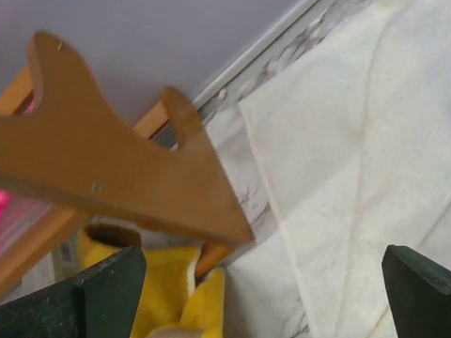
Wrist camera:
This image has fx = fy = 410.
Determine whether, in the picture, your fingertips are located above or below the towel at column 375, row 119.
The fingertips appear below the towel at column 375, row 119 in the picture.
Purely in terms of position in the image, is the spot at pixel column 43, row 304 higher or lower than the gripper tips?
In the image, the spot at pixel column 43, row 304 appears lower than the gripper tips.
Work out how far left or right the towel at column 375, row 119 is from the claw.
It's 8.1cm right.
